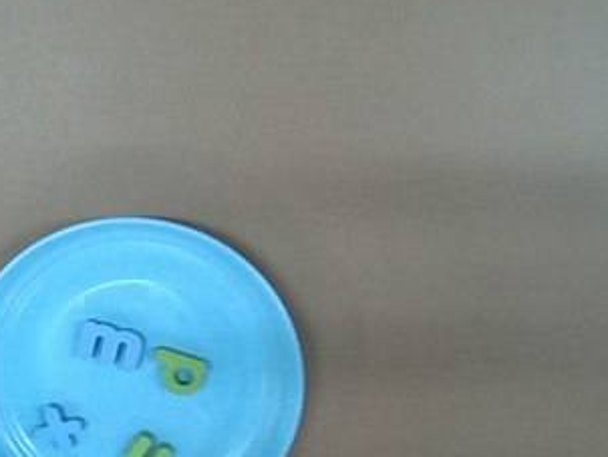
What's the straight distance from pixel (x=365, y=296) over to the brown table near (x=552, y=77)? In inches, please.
The segment joining pixel (x=365, y=296) and the brown table near (x=552, y=77) has a length of 6.6 inches.
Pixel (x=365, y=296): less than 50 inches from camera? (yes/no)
Yes
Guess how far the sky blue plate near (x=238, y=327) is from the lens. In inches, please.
The image puts the sky blue plate near (x=238, y=327) at a depth of 18.4 inches.
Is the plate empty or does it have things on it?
The plate has things on it.
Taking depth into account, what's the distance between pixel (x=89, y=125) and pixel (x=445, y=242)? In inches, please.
The actual distance between pixel (x=89, y=125) and pixel (x=445, y=242) is close to 8.7 inches.
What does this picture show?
It shows a round blue plate holding a few blue and green letter shapes, resting on a plain brownish surface.
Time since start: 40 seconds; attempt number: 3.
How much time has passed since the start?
40 seconds
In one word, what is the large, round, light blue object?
Plate
